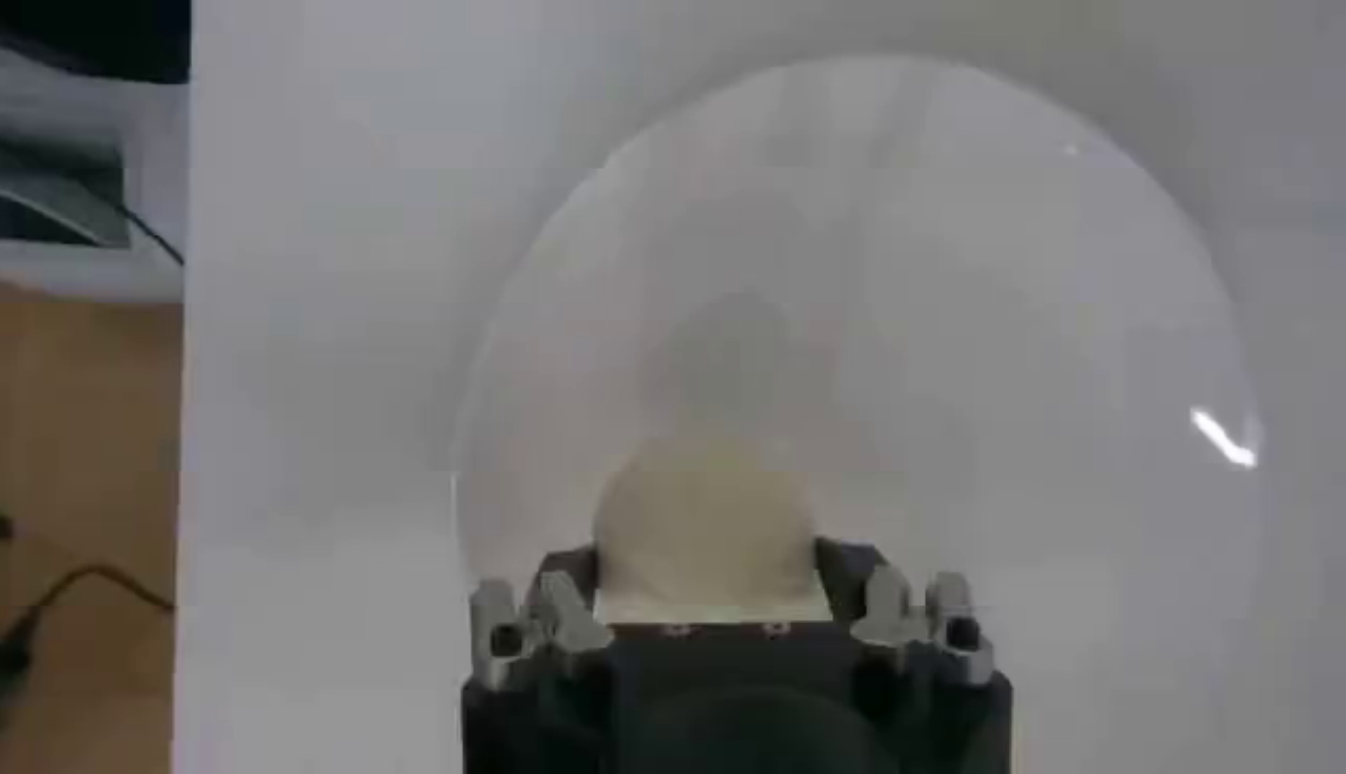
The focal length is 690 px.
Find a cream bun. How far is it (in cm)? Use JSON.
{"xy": [705, 526], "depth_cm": 19.6}
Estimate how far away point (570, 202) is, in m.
0.225
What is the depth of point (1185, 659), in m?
0.281
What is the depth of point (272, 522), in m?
0.249
